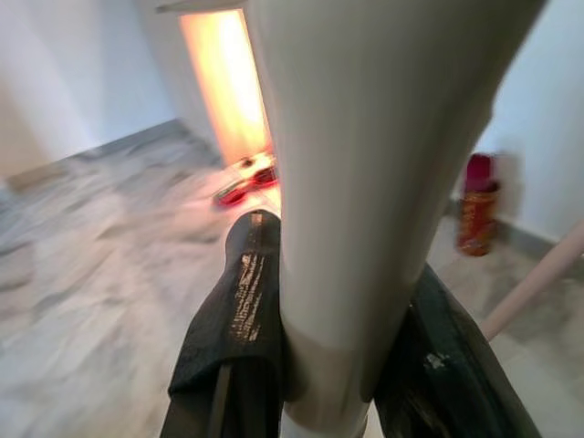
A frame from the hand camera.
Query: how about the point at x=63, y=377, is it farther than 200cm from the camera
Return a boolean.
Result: false
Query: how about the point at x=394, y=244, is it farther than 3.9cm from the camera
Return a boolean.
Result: true
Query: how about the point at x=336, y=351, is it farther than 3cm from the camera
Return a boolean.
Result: true
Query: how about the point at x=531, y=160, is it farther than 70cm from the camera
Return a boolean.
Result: true
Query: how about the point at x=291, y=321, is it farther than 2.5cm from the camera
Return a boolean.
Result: true
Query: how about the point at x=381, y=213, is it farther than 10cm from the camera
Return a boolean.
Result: false
